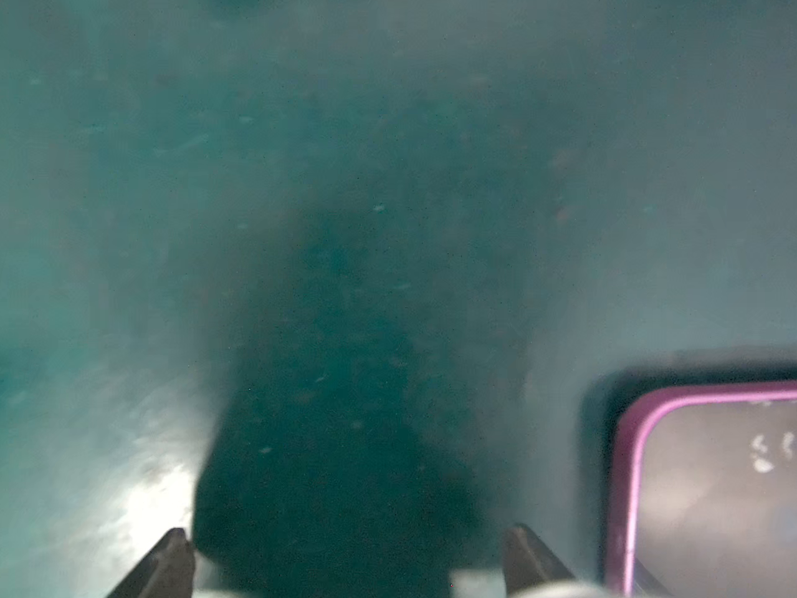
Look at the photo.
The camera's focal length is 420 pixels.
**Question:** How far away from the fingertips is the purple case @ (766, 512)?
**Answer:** approximately 0.107 m

